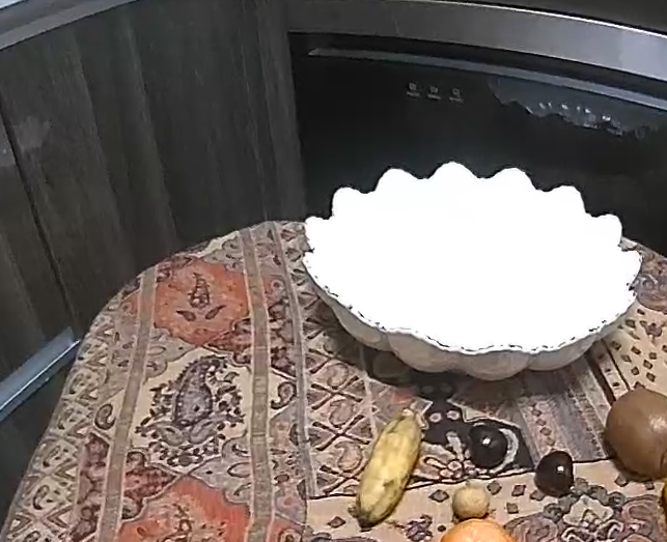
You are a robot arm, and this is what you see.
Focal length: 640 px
Between the spot at pixel (503, 512) and the spot at pixel (438, 114), which is nearer the lens?
The spot at pixel (503, 512)
Where along the depth axis is the spot at pixel (529, 76), counting from the camera?
0.681 metres
Would you say the spot at pixel (422, 78) sits under 2 metres away from the camera?
Yes
How much distance separates the camera from the spot at pixel (112, 245)?
0.695 metres
depth from camera for the spot at pixel (136, 329)
0.565 metres
What's the camera depth reading for the spot at pixel (63, 177)?
0.612 metres
Now find how far the spot at pixel (503, 512) is from the spot at pixel (63, 177).
0.518 metres
